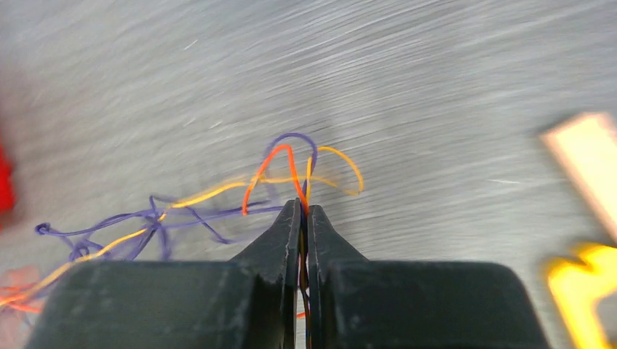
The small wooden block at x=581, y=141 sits 16 cm from the camera.
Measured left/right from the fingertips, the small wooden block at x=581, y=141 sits 14 cm right.
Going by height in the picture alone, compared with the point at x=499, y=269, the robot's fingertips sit higher.
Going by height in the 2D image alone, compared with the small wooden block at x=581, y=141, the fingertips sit lower.
